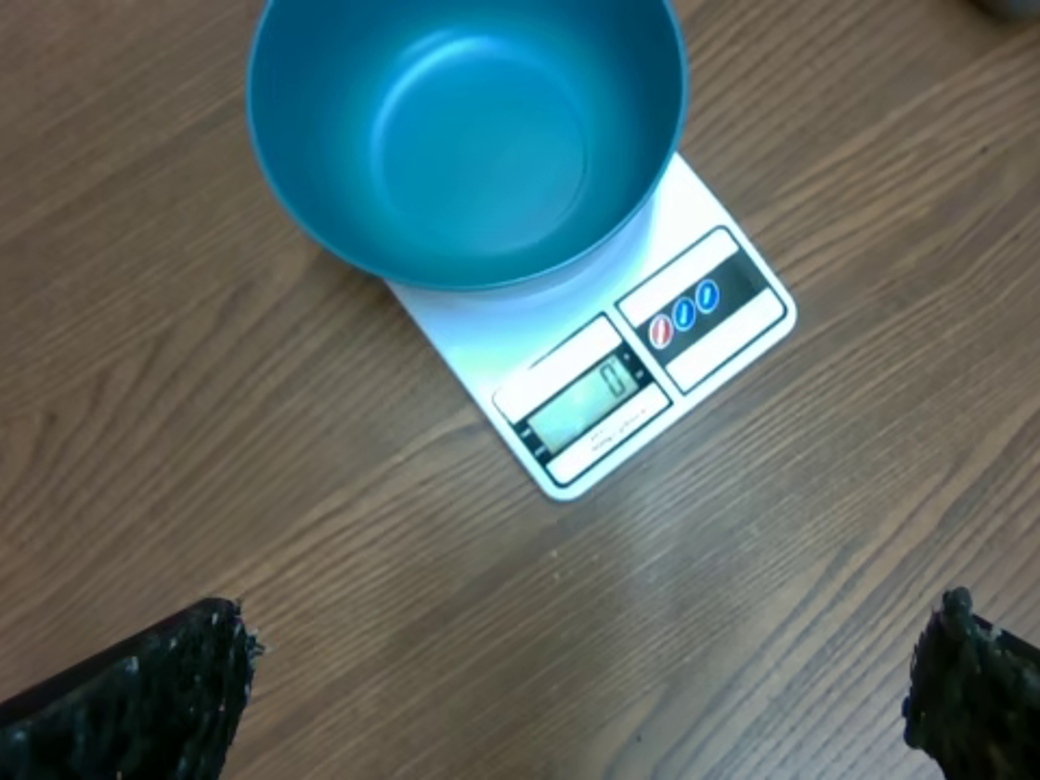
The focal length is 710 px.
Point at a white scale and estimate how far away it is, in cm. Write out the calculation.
Location: (588, 349)
Endpoints: (475, 398), (726, 213)
Span in the image = √((726 − 475)² + (398 − 213)²) = 312 px
Actual span ≈ 15.2 cm
Distance = focal length × actual span / span in the image = 710 × 15.2 / 312 = 34.6 cm
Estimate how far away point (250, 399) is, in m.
0.351
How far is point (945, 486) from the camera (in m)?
0.351
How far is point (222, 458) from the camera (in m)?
0.347
